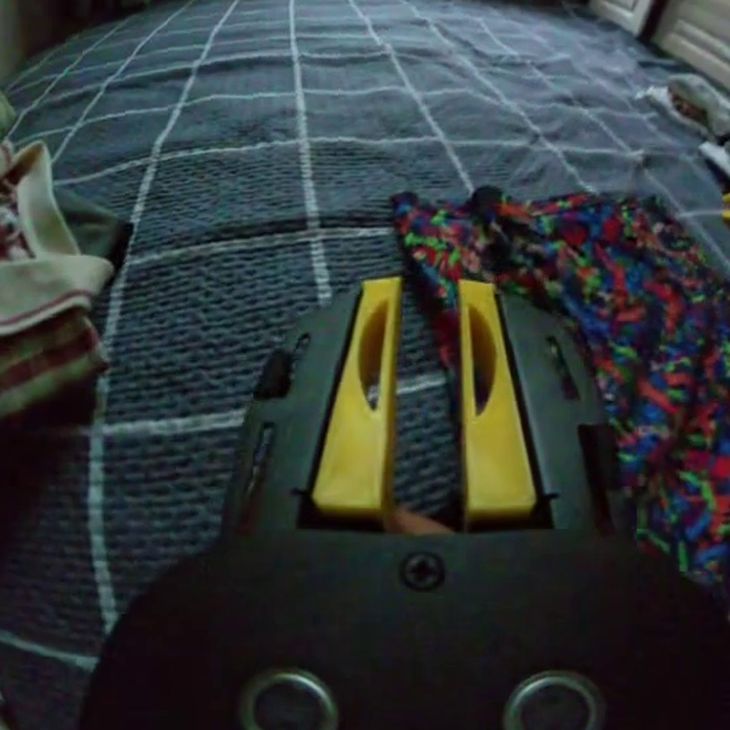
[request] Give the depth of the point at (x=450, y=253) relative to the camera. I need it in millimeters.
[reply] 376
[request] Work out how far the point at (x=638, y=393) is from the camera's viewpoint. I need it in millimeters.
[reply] 324
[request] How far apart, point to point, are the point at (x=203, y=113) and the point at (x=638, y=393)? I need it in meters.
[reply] 0.754
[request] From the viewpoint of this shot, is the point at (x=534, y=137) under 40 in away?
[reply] Yes
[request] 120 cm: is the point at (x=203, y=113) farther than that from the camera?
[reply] No
